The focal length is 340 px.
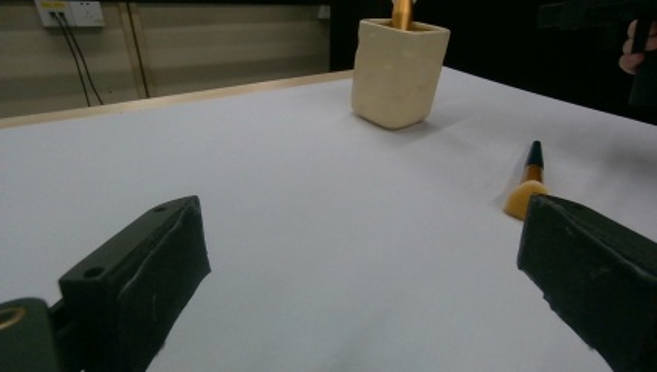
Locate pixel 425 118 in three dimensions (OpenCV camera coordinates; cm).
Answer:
(12.2, -8.6, 42.4)

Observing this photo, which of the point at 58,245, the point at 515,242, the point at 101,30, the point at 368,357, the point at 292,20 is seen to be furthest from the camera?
the point at 292,20

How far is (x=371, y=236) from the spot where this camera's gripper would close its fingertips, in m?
0.13

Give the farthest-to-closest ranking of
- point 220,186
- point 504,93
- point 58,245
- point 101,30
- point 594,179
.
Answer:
point 101,30 > point 504,93 > point 594,179 > point 220,186 > point 58,245

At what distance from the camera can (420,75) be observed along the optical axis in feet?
1.20

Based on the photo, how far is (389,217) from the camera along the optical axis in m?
0.26

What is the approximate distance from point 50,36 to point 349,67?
1.04 m

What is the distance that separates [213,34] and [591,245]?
1632 millimetres

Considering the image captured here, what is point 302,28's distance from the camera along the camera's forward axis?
5.591ft

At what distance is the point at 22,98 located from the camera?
1.14 meters

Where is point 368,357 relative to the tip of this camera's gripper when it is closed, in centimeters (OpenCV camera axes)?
(1.0, 7.6, 5.0)

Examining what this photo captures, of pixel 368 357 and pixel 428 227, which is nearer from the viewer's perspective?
pixel 368 357

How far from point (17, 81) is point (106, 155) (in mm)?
1206

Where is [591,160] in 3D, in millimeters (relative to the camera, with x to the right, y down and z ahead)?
(294, -29, 374)

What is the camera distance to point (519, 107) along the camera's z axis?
1.671 ft

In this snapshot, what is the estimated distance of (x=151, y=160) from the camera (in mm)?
299

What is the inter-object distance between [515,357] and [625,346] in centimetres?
12.6

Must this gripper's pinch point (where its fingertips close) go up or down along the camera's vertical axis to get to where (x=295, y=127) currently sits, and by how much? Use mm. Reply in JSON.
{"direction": "up", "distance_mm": 74}

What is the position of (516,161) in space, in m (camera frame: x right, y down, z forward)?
(0.199, -0.026, 0.354)

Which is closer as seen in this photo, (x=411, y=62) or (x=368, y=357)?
(x=368, y=357)

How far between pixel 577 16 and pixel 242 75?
1519 mm

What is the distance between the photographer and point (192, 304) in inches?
7.08

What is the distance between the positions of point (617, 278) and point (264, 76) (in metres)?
1.77

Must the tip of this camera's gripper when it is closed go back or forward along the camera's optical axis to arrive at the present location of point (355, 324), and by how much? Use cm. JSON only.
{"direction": "forward", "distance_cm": 6.4}

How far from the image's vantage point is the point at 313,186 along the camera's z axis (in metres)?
0.28

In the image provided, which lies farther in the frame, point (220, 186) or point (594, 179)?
point (594, 179)

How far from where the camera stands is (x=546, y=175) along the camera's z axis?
1.094 ft
